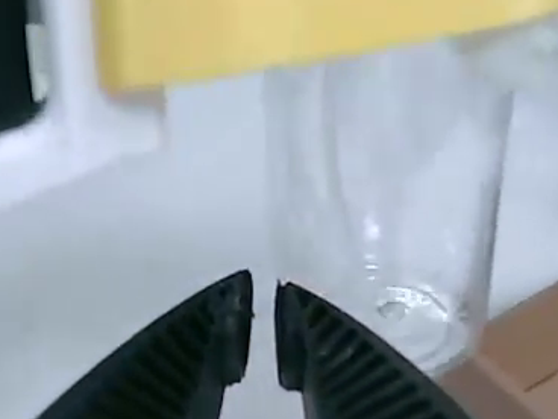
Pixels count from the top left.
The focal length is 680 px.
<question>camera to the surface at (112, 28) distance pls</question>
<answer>0.067 m or so.</answer>
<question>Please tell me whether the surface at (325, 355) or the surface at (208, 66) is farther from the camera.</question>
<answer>The surface at (325, 355) is further away.</answer>
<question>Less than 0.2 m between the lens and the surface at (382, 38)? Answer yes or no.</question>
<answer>yes</answer>
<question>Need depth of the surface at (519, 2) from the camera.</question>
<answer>I'd estimate 0.096 m.</answer>
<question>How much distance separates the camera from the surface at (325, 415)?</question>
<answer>About 0.099 m from the camera.</answer>
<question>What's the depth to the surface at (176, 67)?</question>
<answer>About 0.071 m from the camera.</answer>
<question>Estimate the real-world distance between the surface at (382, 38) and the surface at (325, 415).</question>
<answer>Approximately 0.053 m.</answer>
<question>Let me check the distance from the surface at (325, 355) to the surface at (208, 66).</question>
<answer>roughly 0.057 m</answer>
